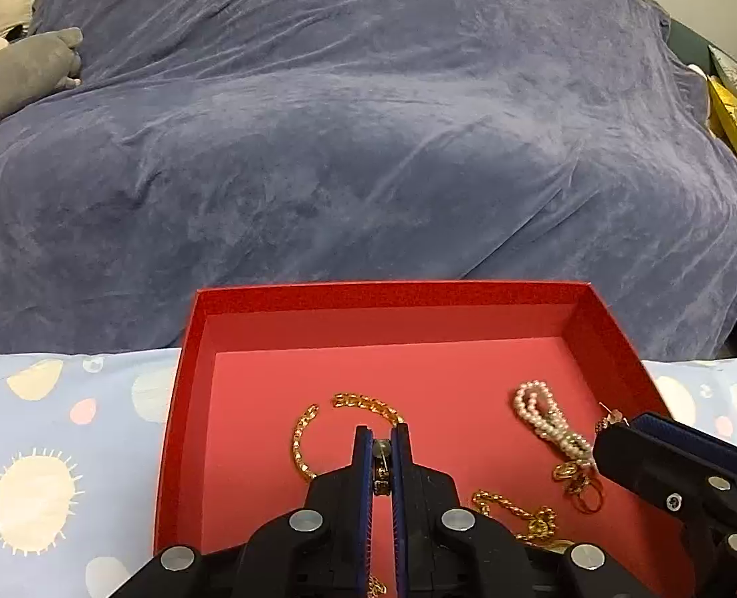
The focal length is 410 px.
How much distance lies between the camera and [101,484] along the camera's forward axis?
0.16 m

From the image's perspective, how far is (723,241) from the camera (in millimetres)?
682

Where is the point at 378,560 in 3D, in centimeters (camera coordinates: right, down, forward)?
(0.4, 11.4, 15.6)

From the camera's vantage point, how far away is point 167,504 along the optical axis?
5.06 inches

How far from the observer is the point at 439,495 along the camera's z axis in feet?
0.27

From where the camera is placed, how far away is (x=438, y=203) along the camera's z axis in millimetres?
614

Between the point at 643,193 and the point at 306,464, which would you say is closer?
the point at 306,464

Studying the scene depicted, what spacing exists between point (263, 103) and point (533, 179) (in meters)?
0.45

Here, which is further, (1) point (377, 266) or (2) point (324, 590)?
(1) point (377, 266)

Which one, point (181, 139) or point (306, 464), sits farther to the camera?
point (181, 139)

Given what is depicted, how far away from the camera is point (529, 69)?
0.85 metres

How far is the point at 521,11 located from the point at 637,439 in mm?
1147

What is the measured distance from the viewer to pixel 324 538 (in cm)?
7.1

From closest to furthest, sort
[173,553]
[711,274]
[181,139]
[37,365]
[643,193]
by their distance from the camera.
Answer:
[173,553]
[37,365]
[181,139]
[643,193]
[711,274]

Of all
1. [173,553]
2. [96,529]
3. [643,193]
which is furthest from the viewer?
[643,193]

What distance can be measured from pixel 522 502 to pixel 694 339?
33.87 inches

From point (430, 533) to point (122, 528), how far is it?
0.16 m

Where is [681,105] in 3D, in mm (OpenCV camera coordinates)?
(928, -619, 889)

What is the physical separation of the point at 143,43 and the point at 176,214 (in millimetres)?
623

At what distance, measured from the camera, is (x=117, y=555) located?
0.14m

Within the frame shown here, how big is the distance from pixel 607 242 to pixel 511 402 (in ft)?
1.90

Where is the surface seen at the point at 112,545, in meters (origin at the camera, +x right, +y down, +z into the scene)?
(-0.124, 0.112, 0.142)

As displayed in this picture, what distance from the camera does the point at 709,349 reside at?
74.2cm
